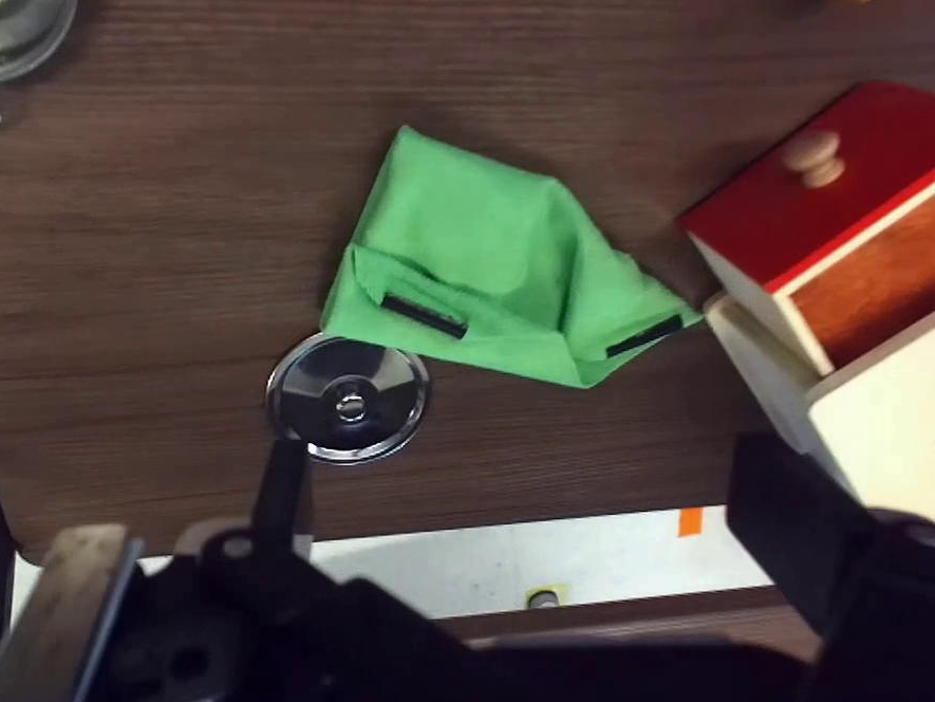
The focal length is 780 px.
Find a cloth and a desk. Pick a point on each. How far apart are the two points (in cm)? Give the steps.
Cloth: at (494, 242), depth ~ 39.6 cm
Desk: at (162, 263), depth ~ 40.2 cm
Difference across the image ~ 17.2 cm
Depth difference = 40.2 - 39.6 = 0.6 cm
Distance = sqrt(difference across the image**2 + depth difference**2) = sqrt(17.2**2 + 0.6**2) = 17.2 cm
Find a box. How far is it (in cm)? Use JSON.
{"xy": [912, 423], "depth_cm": 36.4}
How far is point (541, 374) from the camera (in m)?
0.44
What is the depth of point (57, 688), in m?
0.09
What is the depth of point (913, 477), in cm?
38.1
